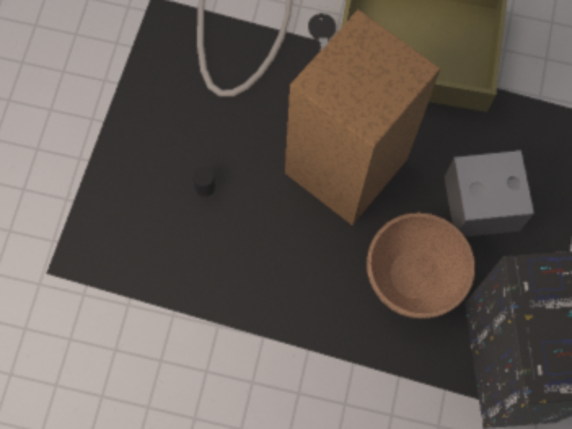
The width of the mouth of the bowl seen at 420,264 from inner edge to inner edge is 0.09 m.
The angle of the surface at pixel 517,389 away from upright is 1 degree.
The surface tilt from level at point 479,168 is 0 degrees.
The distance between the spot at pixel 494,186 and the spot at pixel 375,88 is 0.19 m.
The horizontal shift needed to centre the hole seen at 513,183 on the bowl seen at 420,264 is 0.11 m.
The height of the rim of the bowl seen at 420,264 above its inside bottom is 0.04 m.
